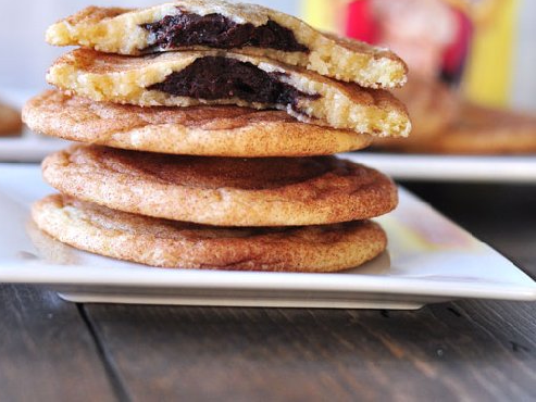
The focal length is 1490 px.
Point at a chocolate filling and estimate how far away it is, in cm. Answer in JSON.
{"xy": [232, 83], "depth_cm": 34.2}
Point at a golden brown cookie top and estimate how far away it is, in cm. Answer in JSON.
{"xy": [208, 240], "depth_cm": 33.1}
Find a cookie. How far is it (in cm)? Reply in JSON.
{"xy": [229, 88], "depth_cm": 34.2}
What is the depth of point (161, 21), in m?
0.343
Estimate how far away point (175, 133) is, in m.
0.327
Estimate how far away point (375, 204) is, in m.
0.346
